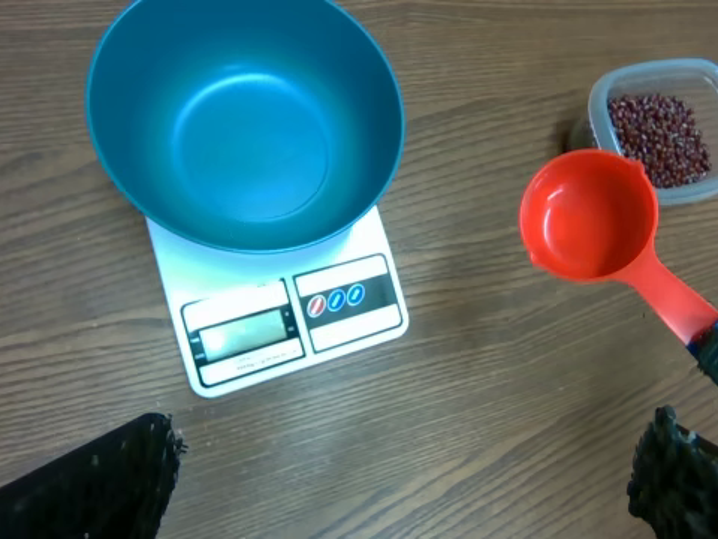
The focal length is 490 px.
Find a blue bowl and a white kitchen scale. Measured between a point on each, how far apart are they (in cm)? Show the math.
Blue bowl: at (249, 122), depth ≈ 33.0 cm
White kitchen scale: at (274, 313), depth ≈ 32.7 cm
Gap in the image plane ≈ 13.1 cm
Depth gap = 33.0 - 32.7 = 0.3 cm
Total distance = √(gap in the image plane² + depth gap²) = √(13.1² + 0.3²) = 13.1 cm
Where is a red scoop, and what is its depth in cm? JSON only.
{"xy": [590, 204], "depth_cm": 25.2}
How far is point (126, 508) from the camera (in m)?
0.08
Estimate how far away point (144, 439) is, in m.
0.09
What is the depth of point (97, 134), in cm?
24.5
